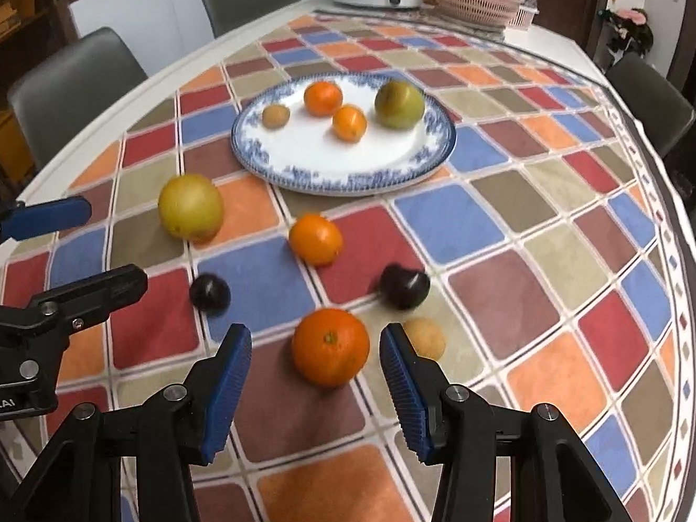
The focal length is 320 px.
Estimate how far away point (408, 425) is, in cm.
7.4
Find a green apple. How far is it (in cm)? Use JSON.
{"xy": [399, 104], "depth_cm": 26.8}
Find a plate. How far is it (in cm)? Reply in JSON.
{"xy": [300, 156], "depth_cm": 27.8}
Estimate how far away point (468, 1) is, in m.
0.496
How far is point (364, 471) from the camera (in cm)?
13.5
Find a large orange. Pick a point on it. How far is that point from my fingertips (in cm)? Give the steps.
Where the fingertips would meet: at (317, 334), depth ≈ 12.9 cm
Large orange: at (329, 341), depth ≈ 14.9 cm
Ahead = object depth − fingertip depth = 14.9 − 12.9 = 2.0 cm
Right of the fingertips ≈ 0.6 cm
Down from the fingertips ≈ 0.9 cm
Straight-line distance = √(ahead² + right² + down²) = √(2.0² + 0.6² + 0.9²) = 2.3 cm
